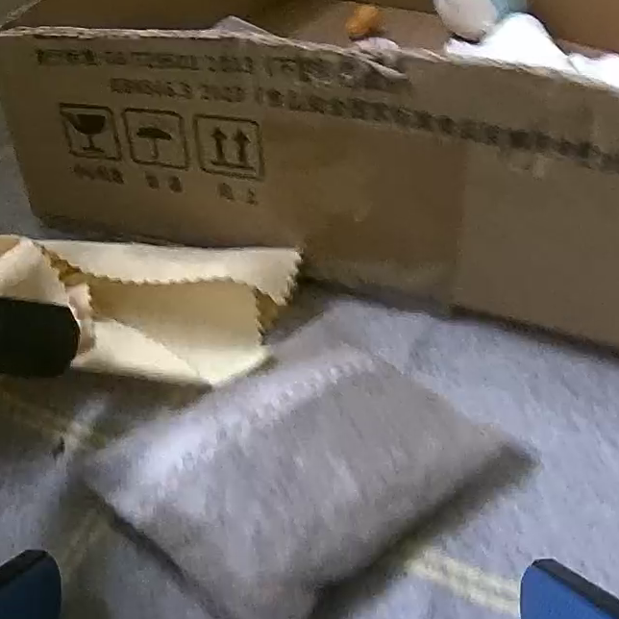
the grey fabric pouch width (real) (cm):
5.2
